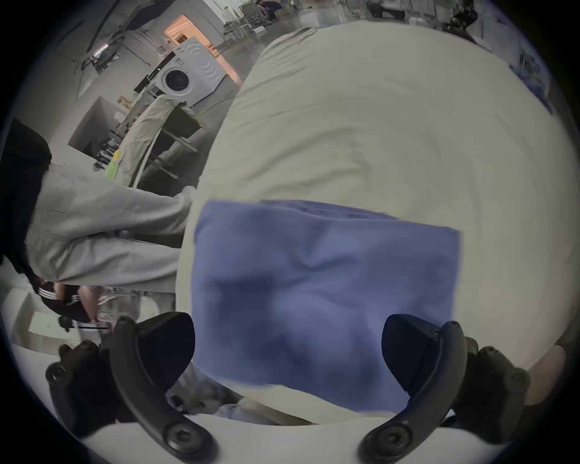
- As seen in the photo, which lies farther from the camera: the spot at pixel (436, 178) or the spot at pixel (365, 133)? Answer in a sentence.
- The spot at pixel (365, 133) is the farther one.
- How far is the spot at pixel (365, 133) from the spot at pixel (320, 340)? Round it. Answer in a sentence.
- They're about 24 cm apart.
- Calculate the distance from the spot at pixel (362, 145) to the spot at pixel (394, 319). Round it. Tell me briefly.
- Roughly 19 cm in a straight line.
